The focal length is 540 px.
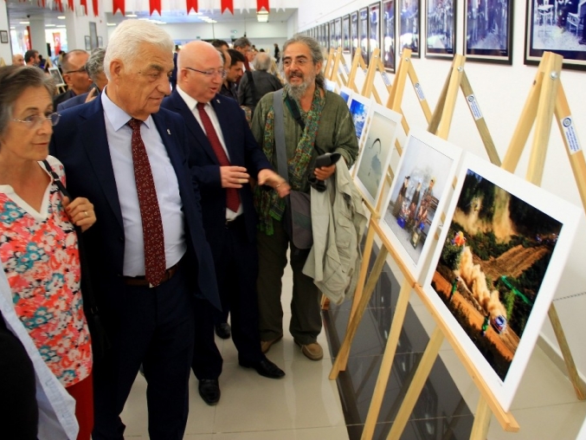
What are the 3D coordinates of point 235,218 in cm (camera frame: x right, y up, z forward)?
(-29, 1, 271)

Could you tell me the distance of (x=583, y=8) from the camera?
8.16 ft

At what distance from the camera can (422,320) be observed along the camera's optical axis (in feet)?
12.0

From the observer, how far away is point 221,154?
8.40 feet

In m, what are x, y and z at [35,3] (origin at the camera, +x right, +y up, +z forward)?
(-7.32, 6.15, 15.36)

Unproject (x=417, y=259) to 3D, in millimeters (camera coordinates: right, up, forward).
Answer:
(472, -149, 2027)

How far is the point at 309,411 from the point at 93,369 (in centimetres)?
117

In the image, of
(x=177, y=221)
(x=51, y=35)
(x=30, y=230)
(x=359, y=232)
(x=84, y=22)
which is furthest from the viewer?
(x=51, y=35)

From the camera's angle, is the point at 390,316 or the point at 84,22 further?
the point at 84,22

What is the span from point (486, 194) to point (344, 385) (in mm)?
1683

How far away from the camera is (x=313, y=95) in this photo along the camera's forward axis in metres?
2.86

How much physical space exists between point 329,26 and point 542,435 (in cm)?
1100

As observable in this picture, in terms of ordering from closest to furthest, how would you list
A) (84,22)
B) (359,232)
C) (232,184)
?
(232,184) → (359,232) → (84,22)

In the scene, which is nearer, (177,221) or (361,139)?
(177,221)

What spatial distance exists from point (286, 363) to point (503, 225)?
6.45ft

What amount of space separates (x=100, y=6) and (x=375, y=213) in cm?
2045

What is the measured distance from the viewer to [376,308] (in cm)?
391

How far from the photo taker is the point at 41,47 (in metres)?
20.9

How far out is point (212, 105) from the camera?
2582 mm

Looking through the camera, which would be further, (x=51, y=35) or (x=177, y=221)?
(x=51, y=35)

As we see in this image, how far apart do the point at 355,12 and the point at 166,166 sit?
25.1ft

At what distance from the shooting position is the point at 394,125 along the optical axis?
295 cm

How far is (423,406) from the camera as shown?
2715mm
